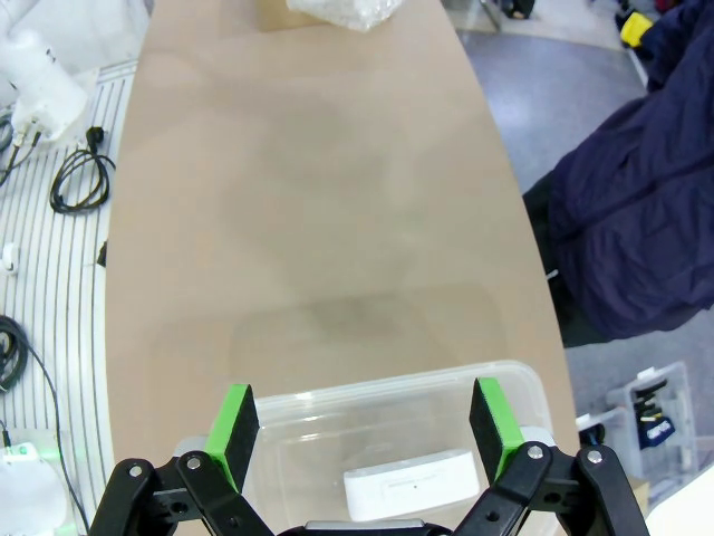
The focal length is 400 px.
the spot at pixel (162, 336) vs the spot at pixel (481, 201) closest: the spot at pixel (162, 336)
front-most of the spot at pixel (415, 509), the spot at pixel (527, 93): the spot at pixel (415, 509)
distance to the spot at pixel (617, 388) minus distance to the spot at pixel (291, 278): 83.3 cm
